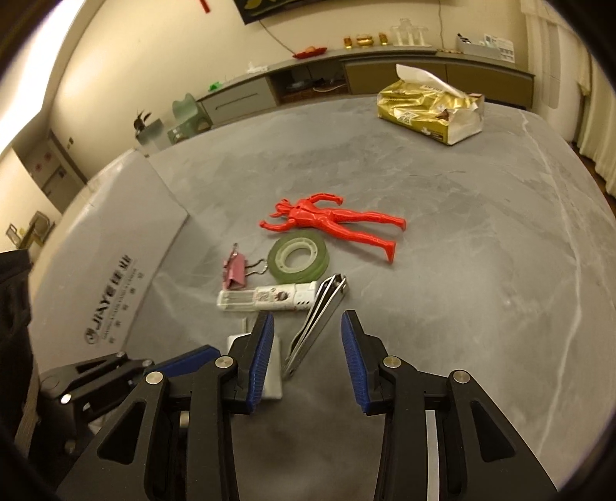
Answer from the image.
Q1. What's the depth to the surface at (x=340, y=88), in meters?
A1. about 1.181 m

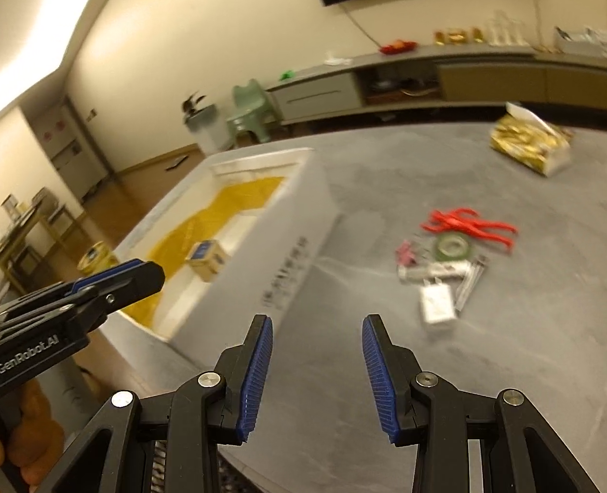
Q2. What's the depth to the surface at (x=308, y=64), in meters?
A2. about 1.853 m

